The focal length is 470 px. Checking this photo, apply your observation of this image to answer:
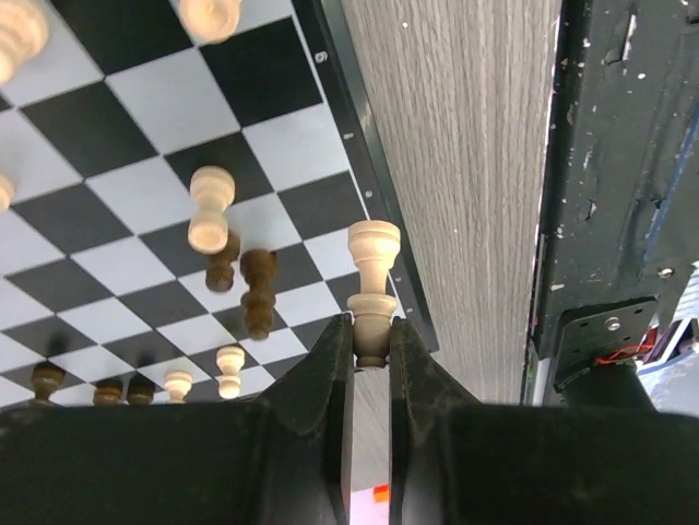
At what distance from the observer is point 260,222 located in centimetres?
20.9

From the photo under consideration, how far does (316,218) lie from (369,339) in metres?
0.094

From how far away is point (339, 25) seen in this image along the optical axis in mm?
152

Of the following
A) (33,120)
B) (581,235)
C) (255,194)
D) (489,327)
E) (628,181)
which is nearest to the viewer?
(33,120)

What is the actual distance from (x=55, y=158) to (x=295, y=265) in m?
0.106

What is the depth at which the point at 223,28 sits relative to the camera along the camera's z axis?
0.117 m

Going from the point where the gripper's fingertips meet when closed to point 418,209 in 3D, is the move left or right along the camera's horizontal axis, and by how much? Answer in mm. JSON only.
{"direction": "right", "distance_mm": 30}

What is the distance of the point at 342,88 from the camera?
0.546 feet

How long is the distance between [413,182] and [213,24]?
0.127m

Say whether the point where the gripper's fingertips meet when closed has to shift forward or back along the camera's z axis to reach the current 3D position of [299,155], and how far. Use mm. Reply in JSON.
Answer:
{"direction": "forward", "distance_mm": 36}

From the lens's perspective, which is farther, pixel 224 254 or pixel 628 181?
pixel 628 181

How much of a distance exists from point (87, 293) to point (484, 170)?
198 millimetres

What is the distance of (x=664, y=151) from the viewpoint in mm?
227

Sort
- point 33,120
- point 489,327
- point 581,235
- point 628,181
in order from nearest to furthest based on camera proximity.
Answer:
point 33,120 → point 628,181 → point 581,235 → point 489,327

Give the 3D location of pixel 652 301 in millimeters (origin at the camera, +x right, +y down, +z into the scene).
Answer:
(217, 28, 324)

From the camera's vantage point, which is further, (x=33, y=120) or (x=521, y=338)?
(x=521, y=338)

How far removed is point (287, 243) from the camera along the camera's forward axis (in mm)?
220

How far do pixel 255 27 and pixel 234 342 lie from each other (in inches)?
7.08

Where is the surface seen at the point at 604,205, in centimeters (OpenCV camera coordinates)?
(14.1, -3.2, 25.2)

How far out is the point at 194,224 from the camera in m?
0.167

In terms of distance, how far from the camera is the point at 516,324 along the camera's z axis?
1.111 ft

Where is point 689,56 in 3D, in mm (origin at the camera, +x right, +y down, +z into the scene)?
(143, -87, 189)

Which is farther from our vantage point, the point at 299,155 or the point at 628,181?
the point at 628,181

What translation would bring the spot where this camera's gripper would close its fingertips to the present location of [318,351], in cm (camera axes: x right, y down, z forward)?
(-1.2, 0.1, -4.2)

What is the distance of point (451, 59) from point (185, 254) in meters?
0.141

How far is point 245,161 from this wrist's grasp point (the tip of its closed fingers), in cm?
8.1

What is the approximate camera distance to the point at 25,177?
7.02 inches
